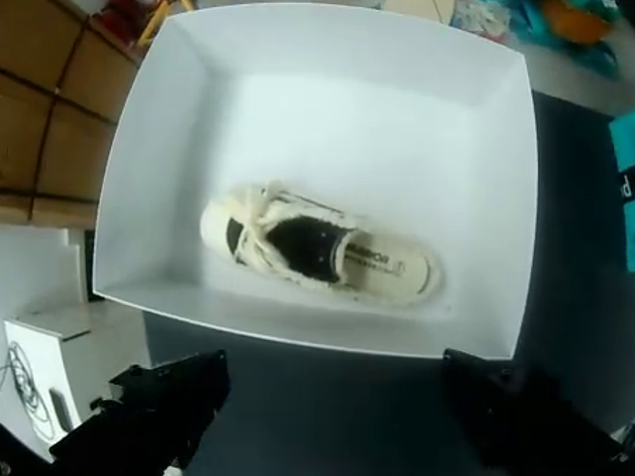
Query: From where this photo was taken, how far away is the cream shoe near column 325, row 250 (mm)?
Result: 262 millimeters
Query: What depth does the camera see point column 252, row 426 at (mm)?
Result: 340 millimeters
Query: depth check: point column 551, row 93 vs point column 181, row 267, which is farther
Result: Point column 551, row 93
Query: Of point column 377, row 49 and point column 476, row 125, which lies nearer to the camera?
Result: Point column 377, row 49
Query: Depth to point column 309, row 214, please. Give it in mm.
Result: 271 millimeters
